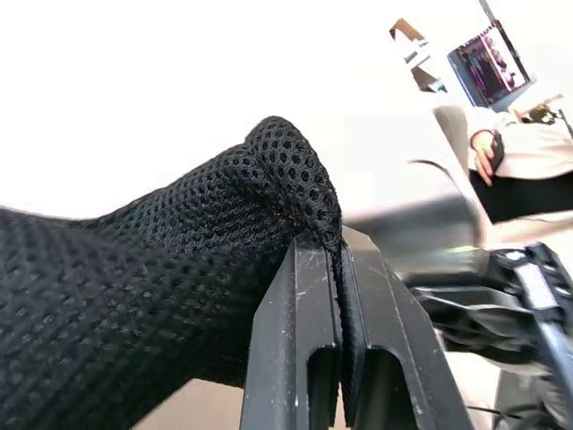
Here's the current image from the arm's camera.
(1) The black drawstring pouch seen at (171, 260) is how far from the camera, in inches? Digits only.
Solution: 3.1
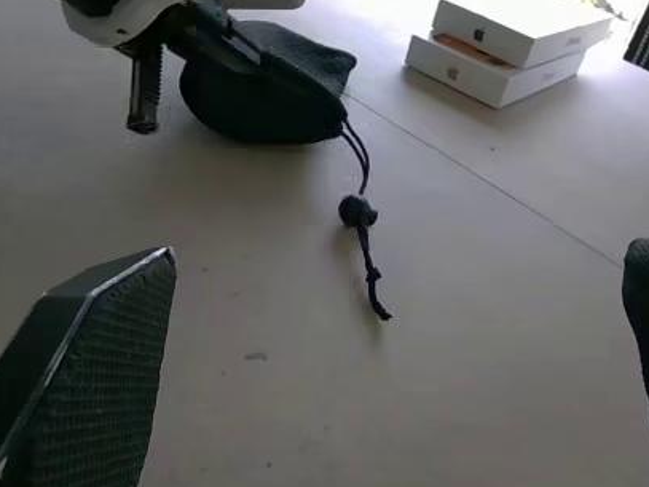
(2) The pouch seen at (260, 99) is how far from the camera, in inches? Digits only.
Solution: 12.8
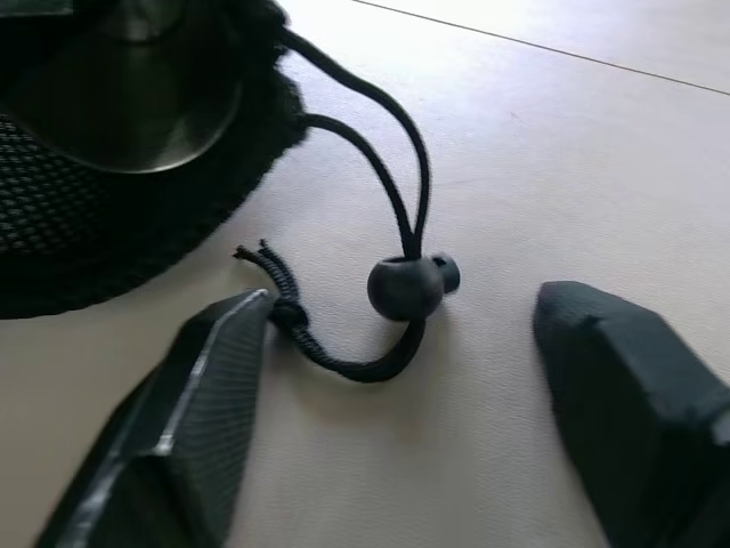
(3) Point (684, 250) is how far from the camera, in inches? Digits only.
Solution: 4.4
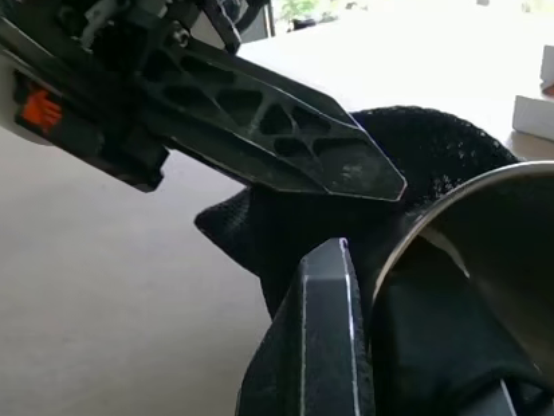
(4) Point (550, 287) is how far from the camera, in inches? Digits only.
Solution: 4.4
